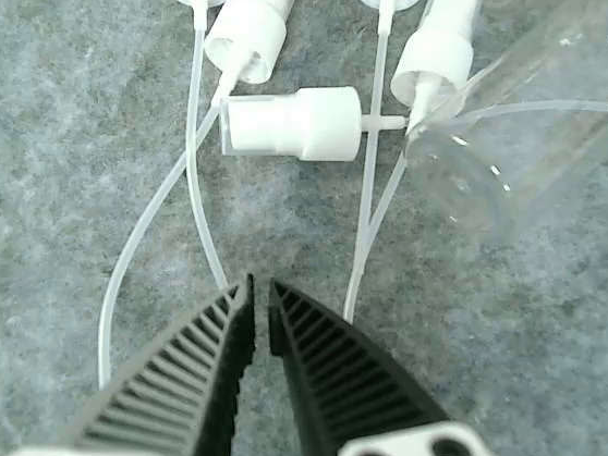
Could you estimate how far the surface at (90, 94) is from the camera? A rough figure will do. -> approx. 157 mm
Tell me the distance from the viewpoint to the surface at (117, 128). A rough figure will do. -> approx. 154 mm
Would the surface at (304, 46) be more than 70 mm from the camera in this shot? True or false? -> true
Would you say the surface at (56, 302) lies more than 78 mm from where the camera is? True or false? -> true
